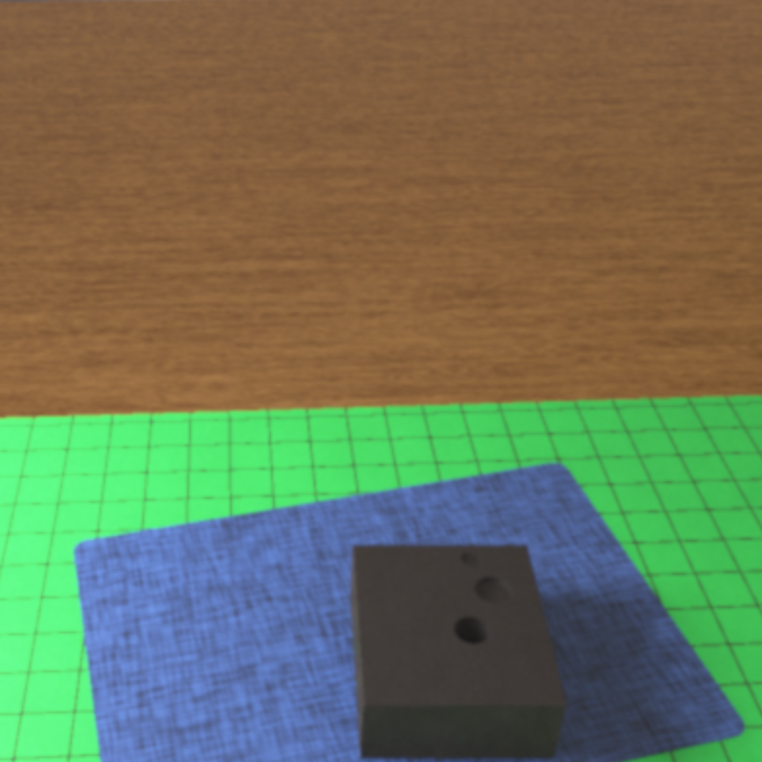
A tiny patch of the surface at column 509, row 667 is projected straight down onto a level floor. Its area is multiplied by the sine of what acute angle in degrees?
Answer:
90 deg.
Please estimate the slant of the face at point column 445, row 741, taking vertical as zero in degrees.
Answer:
0 deg.
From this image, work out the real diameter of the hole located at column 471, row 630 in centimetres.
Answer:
2cm.
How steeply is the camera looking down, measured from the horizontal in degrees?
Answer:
35 deg.
